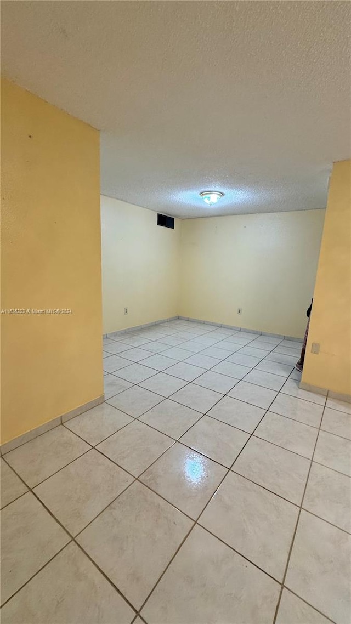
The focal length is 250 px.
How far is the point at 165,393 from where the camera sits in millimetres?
2494

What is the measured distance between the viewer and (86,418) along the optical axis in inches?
82.0

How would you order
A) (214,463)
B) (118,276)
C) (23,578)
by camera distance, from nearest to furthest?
(23,578) < (214,463) < (118,276)

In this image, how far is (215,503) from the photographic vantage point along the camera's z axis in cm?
138

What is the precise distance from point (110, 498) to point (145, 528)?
259mm

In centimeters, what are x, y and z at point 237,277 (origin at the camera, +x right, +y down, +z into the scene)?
(122, -69, 489)

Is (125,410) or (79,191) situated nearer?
(79,191)

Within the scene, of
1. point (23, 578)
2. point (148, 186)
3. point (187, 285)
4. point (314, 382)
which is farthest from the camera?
point (187, 285)

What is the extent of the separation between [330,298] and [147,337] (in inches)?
113

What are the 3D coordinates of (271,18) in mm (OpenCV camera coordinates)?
(382, -1162, 983)

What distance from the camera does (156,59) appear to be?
1207 millimetres

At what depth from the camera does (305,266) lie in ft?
13.6

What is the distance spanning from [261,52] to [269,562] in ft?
7.63

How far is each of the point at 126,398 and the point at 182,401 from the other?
546 mm

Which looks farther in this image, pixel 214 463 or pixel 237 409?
pixel 237 409

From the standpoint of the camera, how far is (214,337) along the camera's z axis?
4535mm

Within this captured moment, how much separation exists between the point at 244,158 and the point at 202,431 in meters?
2.40

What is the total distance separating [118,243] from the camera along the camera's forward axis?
4180mm

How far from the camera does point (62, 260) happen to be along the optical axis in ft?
6.00

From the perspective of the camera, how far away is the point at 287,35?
106cm

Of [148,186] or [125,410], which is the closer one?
[125,410]

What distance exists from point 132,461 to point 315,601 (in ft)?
3.54

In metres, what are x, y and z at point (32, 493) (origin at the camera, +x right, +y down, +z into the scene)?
(-0.81, 1.03, 1.41)
